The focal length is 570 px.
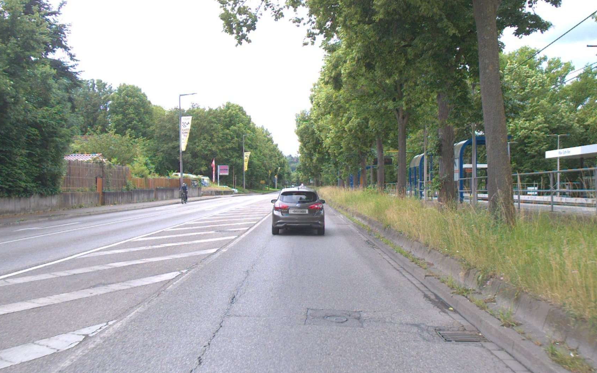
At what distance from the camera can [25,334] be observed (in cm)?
572

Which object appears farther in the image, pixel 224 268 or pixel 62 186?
pixel 62 186

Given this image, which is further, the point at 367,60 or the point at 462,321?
the point at 367,60

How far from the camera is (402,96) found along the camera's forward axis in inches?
1060

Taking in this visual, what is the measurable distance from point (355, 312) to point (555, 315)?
2.42m

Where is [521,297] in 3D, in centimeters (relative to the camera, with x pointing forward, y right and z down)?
(663, 262, 124)

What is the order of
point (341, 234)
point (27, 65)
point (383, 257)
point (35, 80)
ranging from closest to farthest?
point (383, 257), point (341, 234), point (27, 65), point (35, 80)

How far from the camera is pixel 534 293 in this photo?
6286mm

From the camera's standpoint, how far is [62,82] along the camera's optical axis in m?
31.6

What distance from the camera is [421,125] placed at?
89.5ft

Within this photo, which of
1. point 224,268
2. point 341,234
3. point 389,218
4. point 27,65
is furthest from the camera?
point 27,65

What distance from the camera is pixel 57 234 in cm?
1786

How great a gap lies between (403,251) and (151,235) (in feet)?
27.2

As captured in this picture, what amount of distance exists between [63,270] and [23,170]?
19271 millimetres

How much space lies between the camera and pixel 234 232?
18.7 metres

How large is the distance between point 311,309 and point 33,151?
24289 mm

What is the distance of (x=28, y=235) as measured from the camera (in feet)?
56.8

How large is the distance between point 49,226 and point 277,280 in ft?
50.0

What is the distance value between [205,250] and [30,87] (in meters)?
15.2

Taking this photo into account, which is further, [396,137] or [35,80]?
[396,137]

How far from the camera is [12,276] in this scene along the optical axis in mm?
9337

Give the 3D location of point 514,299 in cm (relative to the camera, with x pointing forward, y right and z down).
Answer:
(673, 258, 129)

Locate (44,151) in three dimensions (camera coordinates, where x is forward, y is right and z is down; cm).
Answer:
(2851, -1267, -164)
